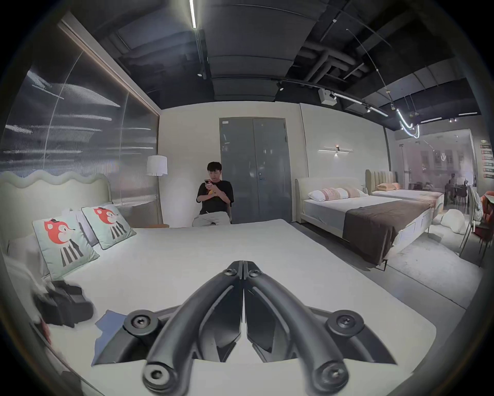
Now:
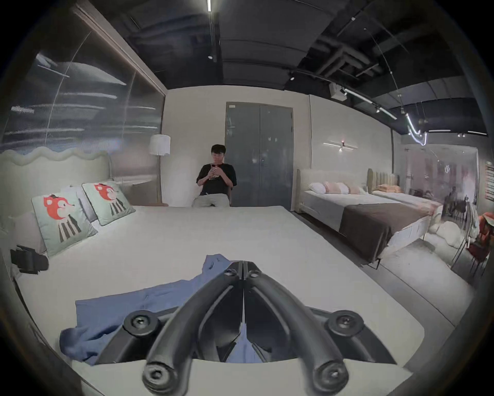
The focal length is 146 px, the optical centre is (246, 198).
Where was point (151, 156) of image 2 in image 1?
[149, 177]
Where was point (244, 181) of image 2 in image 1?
[243, 196]
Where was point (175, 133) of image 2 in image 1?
[171, 153]
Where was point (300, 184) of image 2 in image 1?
[299, 194]
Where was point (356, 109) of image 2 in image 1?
[347, 111]
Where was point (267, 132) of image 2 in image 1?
[262, 145]
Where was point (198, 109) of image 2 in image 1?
[192, 128]
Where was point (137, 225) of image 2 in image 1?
[139, 248]
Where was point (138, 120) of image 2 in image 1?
[133, 142]
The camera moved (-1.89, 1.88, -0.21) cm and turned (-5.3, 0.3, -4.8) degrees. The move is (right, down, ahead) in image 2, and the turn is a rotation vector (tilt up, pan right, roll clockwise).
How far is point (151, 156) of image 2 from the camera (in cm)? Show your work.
Match in image 1: (149, 177)
Lens distortion: too large to triangulate
Depth ≈ 234.1 cm
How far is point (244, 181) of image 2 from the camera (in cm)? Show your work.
Match in image 1: (243, 196)
Lens distortion: small
With the camera's turn undone = (243, 196) rotated by (5.3, -0.3, 4.8) degrees = (243, 182)
Shift in x = 243 - 244 = -1 px, too small to triangulate
Depth ≈ 301.4 cm
